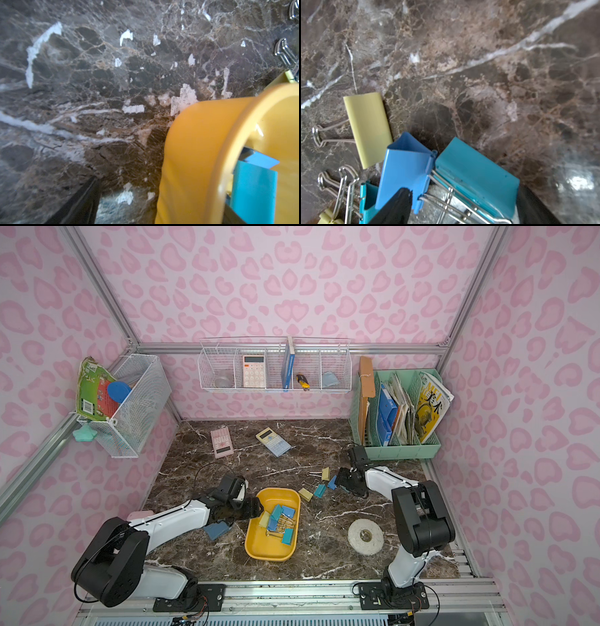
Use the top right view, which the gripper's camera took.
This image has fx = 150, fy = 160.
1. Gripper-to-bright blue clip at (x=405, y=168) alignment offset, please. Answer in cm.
Aligning the claw with the bright blue clip at (x=405, y=168) in the gripper's frame takes 3.8 cm to the left and 0.9 cm up.
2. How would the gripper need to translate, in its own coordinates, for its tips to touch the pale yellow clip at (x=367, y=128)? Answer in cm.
My fingers reach the pale yellow clip at (x=367, y=128) once I move 7.1 cm to the left, 2.5 cm up and 3.3 cm forward.
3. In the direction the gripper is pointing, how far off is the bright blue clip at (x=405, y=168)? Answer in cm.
The bright blue clip at (x=405, y=168) lies ahead of the gripper tips, along the gripper axis, by 1.2 cm.
